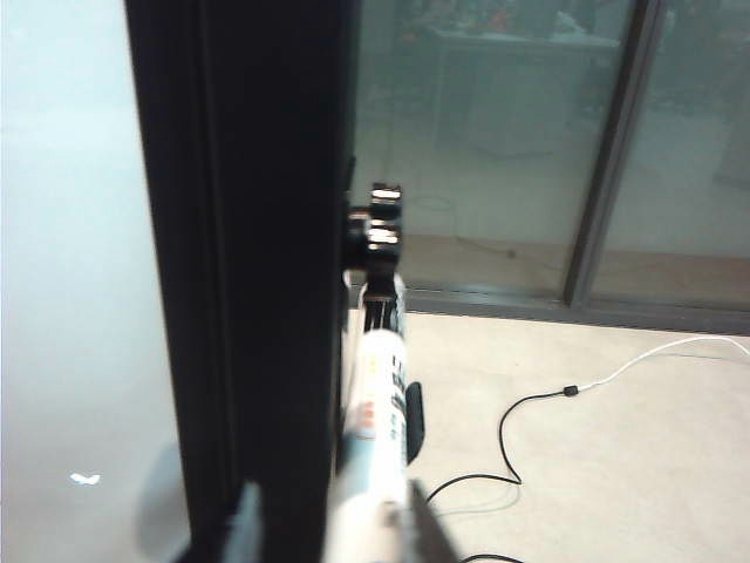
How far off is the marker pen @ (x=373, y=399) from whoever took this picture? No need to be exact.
0.12 m
